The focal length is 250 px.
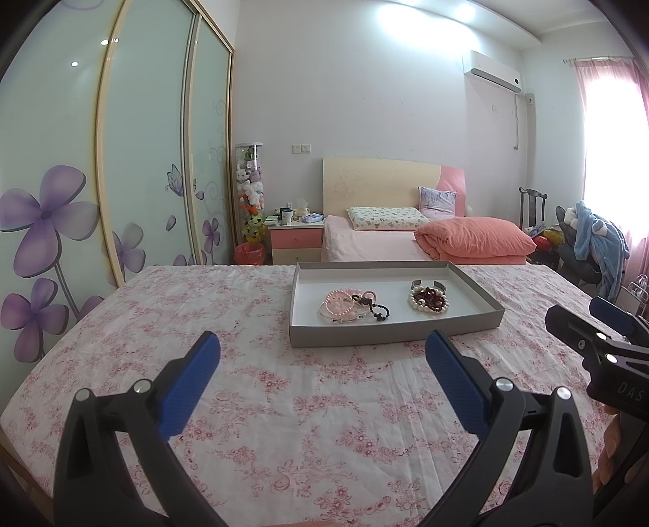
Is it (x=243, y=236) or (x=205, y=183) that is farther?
(x=243, y=236)

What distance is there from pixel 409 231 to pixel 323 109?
136.2 cm

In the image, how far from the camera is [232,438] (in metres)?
0.176

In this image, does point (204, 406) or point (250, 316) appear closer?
point (204, 406)

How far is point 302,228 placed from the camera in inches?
80.61

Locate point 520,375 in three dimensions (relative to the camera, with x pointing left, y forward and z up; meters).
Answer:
(-0.253, 0.222, -0.142)

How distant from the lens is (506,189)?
2.331 m

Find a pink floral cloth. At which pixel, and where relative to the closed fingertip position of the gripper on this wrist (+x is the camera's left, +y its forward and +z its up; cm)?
(252, 389), offset (7.7, 10.7, -10.0)

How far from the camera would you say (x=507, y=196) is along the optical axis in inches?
93.02

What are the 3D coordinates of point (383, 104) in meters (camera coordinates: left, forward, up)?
(-0.581, 1.993, 1.543)

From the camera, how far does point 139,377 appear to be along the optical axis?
0.222m

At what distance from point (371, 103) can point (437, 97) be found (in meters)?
0.756

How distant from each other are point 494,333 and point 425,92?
2586 millimetres

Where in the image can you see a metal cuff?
[428,284]

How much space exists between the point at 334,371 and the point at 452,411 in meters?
0.141

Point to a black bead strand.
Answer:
(375, 307)

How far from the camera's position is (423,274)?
49.3 cm

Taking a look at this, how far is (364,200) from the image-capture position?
7.407 feet

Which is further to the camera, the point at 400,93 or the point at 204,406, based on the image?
the point at 400,93

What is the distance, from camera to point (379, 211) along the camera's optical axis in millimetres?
2077
